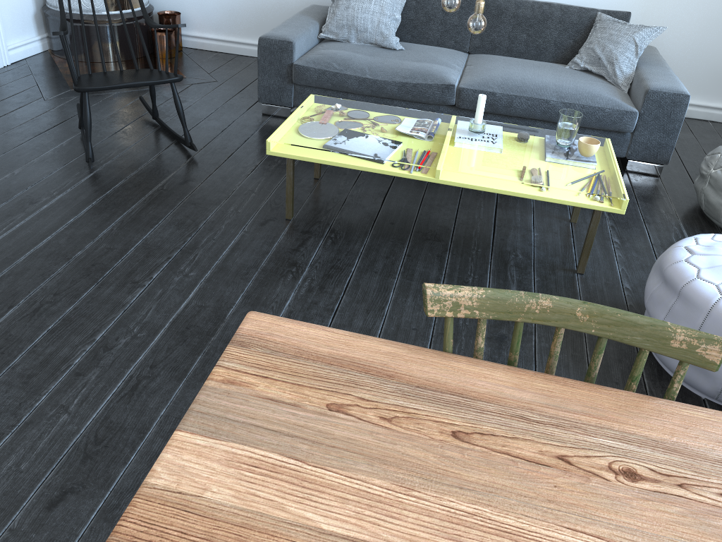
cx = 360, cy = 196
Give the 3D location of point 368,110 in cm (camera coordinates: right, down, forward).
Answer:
(16, -182, 1311)

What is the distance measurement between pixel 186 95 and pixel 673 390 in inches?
141

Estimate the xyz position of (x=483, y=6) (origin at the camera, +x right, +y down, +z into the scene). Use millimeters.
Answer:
(459, -712, 2328)

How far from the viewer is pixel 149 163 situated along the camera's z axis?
3128mm

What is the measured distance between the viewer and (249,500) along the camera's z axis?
767mm

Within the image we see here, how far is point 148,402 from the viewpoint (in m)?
1.79

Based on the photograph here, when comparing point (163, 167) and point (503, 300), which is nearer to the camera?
point (503, 300)

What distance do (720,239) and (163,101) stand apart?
3.12 metres

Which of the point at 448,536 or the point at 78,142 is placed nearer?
the point at 448,536

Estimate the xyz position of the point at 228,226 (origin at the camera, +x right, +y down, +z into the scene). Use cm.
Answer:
(-57, 13, 265)

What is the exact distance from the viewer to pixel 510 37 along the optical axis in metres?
3.95

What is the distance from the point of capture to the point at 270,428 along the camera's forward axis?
86 centimetres

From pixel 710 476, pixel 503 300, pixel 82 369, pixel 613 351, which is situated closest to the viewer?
pixel 710 476

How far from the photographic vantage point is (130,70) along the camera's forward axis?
3338mm

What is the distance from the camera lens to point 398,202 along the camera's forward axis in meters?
2.95

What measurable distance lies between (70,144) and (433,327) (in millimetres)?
2199

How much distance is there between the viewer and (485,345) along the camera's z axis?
2111 mm

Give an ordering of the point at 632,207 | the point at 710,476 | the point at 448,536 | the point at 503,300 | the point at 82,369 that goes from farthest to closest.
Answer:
1. the point at 632,207
2. the point at 82,369
3. the point at 503,300
4. the point at 710,476
5. the point at 448,536

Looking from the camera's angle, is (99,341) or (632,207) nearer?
(99,341)

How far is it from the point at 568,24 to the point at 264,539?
373cm

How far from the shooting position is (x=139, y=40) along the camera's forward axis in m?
4.58

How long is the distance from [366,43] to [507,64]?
34.7 inches

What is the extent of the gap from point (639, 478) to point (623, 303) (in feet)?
5.46
